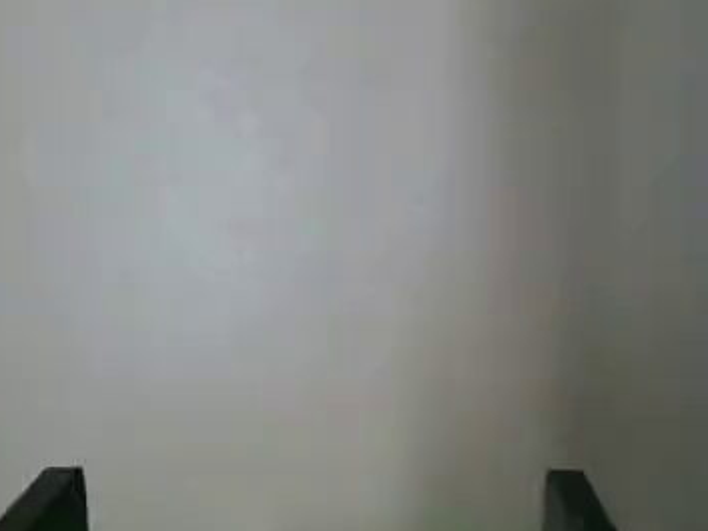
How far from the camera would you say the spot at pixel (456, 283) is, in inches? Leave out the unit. 25
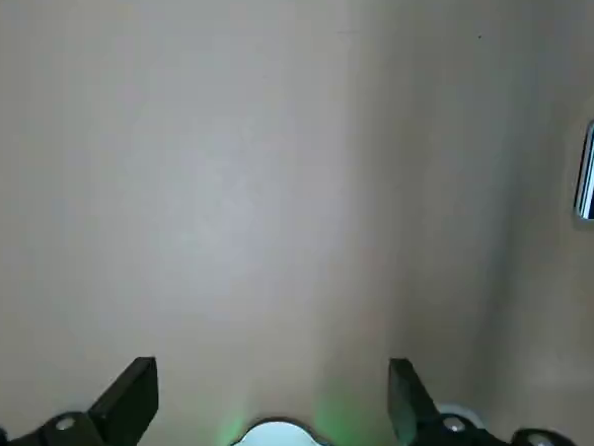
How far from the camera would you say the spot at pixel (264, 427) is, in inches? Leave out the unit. 27
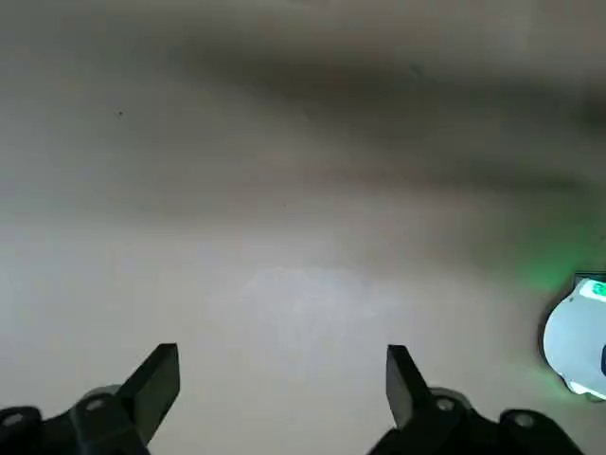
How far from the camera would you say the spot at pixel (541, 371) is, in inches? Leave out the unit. 24
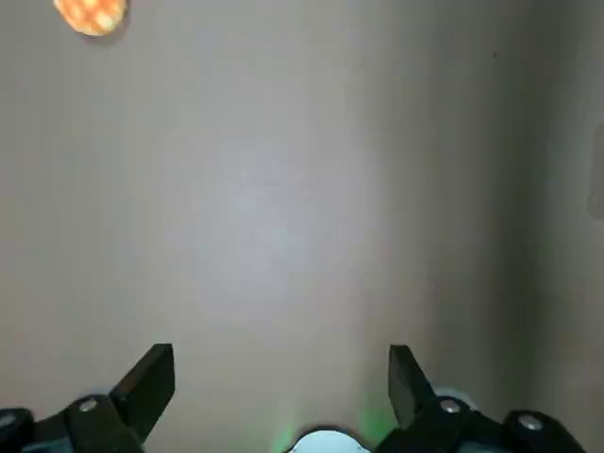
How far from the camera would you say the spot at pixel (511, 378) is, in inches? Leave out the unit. 26
